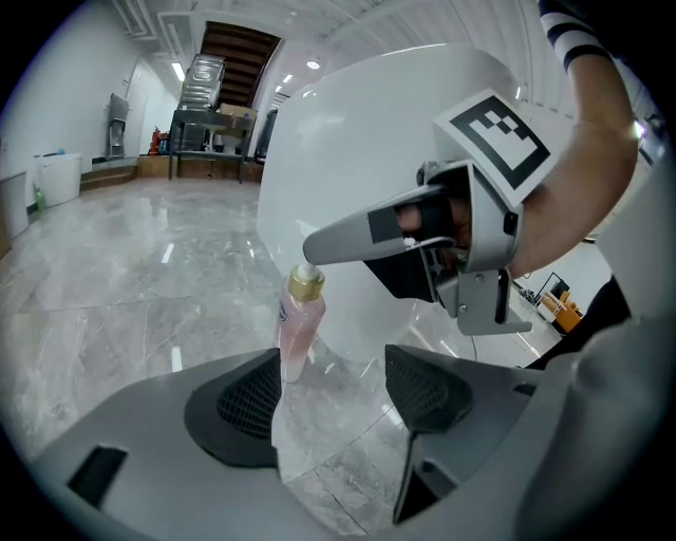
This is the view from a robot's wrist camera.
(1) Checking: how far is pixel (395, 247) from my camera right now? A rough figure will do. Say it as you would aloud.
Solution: Four inches
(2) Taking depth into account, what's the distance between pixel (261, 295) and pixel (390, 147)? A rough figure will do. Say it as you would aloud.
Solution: Sixteen inches
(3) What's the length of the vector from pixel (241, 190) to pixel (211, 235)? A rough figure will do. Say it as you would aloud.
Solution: Forty-six inches
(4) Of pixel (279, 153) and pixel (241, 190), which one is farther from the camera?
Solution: Pixel (241, 190)
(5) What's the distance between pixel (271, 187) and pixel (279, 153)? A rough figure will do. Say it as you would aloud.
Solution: Five inches
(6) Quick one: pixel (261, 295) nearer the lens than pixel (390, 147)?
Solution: No
